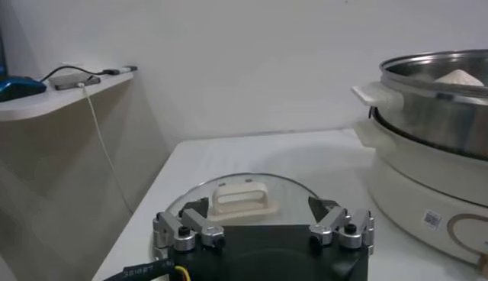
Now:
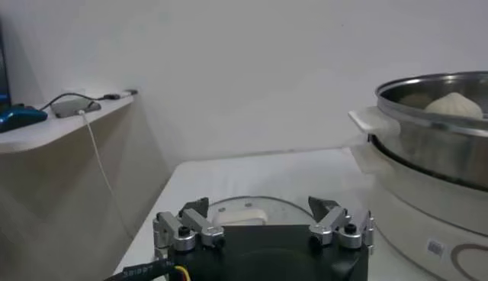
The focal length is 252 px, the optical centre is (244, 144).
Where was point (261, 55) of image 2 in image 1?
[264, 32]
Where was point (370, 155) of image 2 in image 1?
[371, 129]
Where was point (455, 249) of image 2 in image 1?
[452, 219]
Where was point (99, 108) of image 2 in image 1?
[99, 81]
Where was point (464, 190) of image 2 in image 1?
[465, 160]
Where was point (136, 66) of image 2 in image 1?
[135, 41]
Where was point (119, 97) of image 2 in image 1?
[118, 72]
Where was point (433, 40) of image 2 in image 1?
[439, 19]
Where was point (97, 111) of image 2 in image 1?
[97, 84]
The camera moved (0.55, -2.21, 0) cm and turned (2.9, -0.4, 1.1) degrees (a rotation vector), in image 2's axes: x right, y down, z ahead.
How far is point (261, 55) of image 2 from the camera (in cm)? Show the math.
Same point in image 1: (264, 32)
Lens distortion: small
Corrected for the turn = (264, 32) rotated by (-2.9, 0.4, -1.1) degrees = (263, 47)
Parallax in y = 47 - 55 = -8 px, too small to triangulate
Estimated depth ≈ 64.2 cm
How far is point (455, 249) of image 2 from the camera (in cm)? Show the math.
Same point in image 1: (452, 219)
Lens distortion: small
Corrected for the turn = (452, 219) rotated by (-2.9, 0.4, -1.1) degrees = (460, 229)
Parallax in y = 229 - 249 = -20 px
Pixels from centre = 229 - 144 = 85 px
Depth = (focal length * move down - pixels from centre * move ahead) / parallax = (252 * (-2.21) - 85 * 0) / (-20) = (-556.92 - 0) / (-20) = -556.92 / (-20) = 27.8 cm
